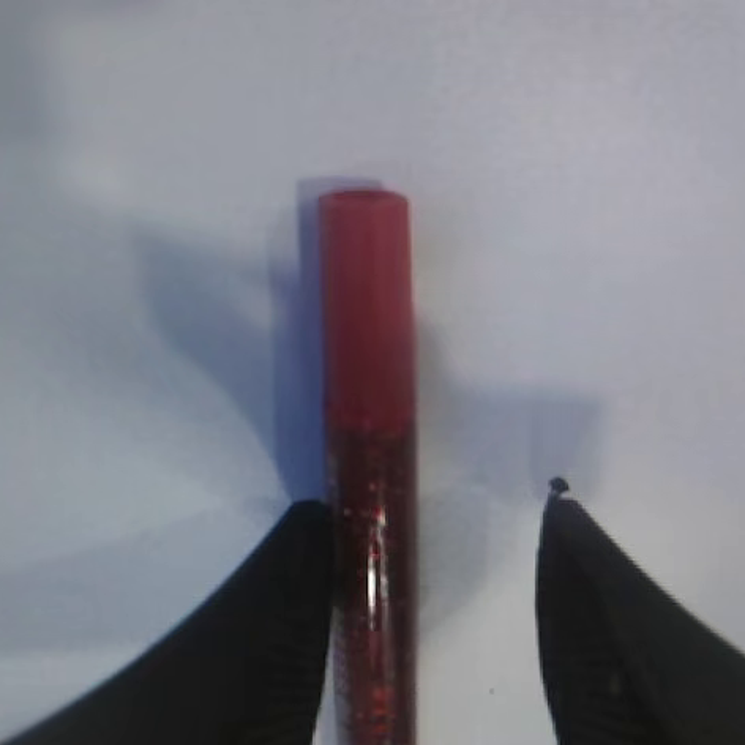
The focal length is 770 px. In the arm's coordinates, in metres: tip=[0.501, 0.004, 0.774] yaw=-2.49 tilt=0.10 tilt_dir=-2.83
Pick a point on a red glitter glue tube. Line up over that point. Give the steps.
Red glitter glue tube: pixel (365, 221)
Spot straight below the gripper: (429, 518)
Gap right in the picture ≈ -0.009 m
Gap up in the picture ≈ 0.052 m
Picture right, in the arm's axes = (cos(yaw), sin(yaw)) = (cos(-2.49), sin(-2.49)) = (-0.795, -0.606)
Picture up, in the arm's axes = (-sin(yaw), cos(yaw)) = (0.606, -0.795)
Move = gap right · picture right + gap up · picture up = -0.009 · (-0.795, -0.606) + 0.052 · (0.606, -0.795) = (0.039, -0.036) m
Goal = tip + move = (0.501, 0.004) + (0.039, -0.036) = (0.540, -0.032) m
Length of the move = √(0.039² + (-0.036)²) = 0.053 m
Lined up already (within 0.02 m)? 0.053 ≥ 0.02, so no
